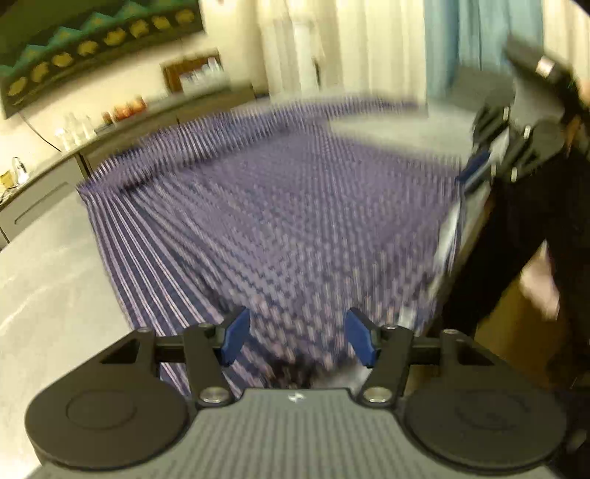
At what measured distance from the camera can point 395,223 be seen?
275 mm

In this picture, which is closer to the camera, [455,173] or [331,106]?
[455,173]

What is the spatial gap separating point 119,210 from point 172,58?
1.706 metres

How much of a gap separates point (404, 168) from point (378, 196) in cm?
8.8

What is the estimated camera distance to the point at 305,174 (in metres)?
0.370

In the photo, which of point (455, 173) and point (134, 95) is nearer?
point (455, 173)

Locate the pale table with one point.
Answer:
[41, 280]

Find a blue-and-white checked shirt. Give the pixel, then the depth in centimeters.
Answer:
(266, 221), 29.4 centimeters

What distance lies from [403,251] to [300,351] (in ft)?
0.438

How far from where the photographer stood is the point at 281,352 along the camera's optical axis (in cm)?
18.4

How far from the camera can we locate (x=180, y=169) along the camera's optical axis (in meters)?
0.433

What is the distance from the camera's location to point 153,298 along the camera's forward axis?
23.2cm

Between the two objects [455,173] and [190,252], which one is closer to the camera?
[190,252]

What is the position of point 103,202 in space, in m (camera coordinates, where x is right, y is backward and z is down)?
(-0.341, -0.391, -0.080)

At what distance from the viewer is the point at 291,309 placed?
0.210 metres

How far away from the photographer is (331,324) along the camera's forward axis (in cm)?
19.6

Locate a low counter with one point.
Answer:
[41,195]

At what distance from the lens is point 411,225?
270 mm

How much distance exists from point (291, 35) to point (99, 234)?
1.886 metres

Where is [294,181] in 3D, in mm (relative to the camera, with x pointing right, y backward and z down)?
(-5, -358, -89)
